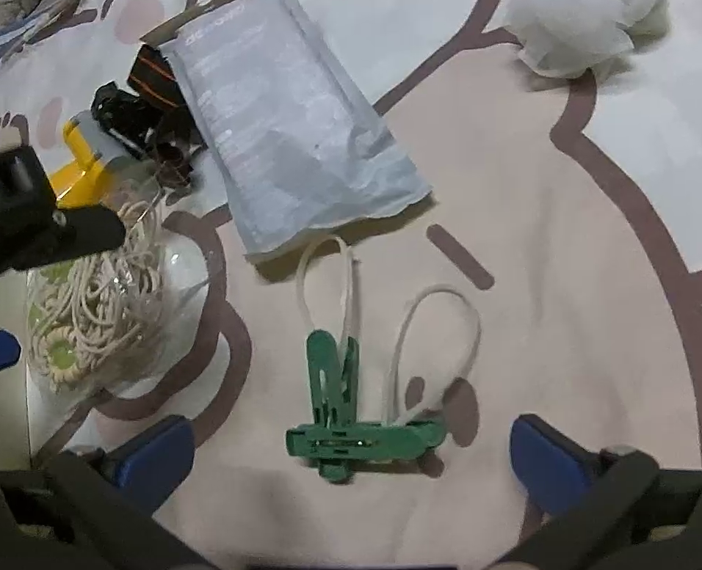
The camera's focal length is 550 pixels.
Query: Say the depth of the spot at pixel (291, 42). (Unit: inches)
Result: ~8.8 in
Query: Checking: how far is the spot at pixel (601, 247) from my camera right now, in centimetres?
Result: ~17.8 cm
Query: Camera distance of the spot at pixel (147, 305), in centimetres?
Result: ~22.5 cm
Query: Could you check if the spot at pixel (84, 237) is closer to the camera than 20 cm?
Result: yes
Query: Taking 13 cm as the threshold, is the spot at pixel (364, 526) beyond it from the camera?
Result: yes
